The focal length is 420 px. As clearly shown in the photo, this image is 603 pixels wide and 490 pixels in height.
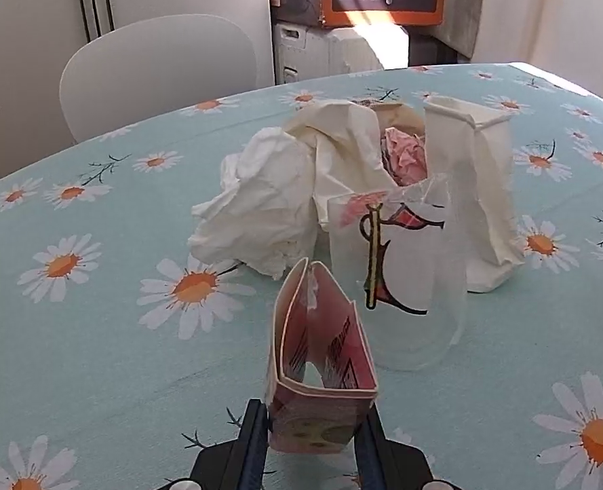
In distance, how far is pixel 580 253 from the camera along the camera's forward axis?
22.8 cm

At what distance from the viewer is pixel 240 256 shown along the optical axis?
0.645ft

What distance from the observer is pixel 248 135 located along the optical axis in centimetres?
36.1

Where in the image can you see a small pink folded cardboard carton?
[320,370]

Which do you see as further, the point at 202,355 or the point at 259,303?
the point at 259,303

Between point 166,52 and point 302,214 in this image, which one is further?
point 166,52

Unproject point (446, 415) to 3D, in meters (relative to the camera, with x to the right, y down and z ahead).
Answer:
(0.059, 0.067, 0.150)

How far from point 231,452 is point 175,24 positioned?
33.14 inches

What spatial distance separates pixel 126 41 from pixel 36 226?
1.919 feet

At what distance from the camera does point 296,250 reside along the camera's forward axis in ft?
0.661

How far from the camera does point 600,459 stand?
0.125m

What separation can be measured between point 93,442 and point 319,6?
105.3cm

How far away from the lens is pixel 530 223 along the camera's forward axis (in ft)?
0.825

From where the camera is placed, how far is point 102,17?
2.898 feet

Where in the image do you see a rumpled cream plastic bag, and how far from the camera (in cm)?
(473, 194), 18.5 cm

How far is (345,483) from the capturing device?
13.1cm

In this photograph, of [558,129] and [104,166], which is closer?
[104,166]

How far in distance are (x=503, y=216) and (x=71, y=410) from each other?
22.4 cm

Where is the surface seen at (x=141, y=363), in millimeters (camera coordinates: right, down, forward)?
(-73, 52, 175)
